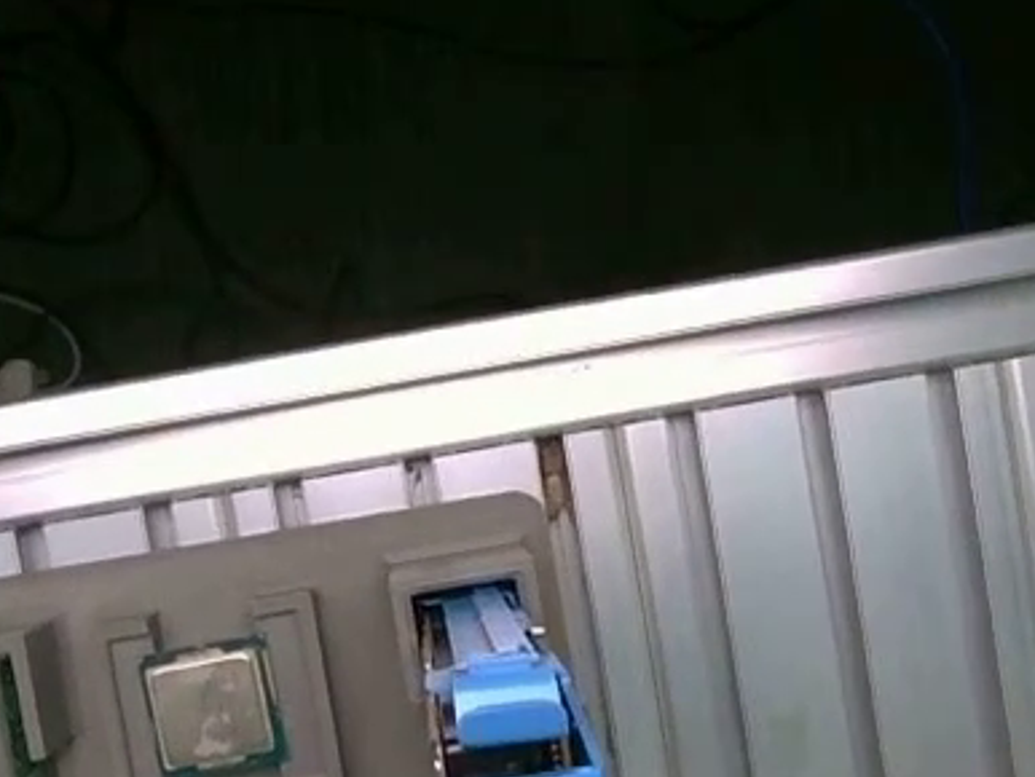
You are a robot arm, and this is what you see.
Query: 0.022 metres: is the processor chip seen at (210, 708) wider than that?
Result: Yes.
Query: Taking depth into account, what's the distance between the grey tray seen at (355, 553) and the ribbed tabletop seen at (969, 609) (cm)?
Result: roughly 18.7 centimetres
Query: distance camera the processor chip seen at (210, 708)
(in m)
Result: Depth: 0.300 metres.
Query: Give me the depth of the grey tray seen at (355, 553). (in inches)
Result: I'd say 12.3 inches.
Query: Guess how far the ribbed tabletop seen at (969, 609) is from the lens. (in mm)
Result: The ribbed tabletop seen at (969, 609) sits about 321 millimetres away.
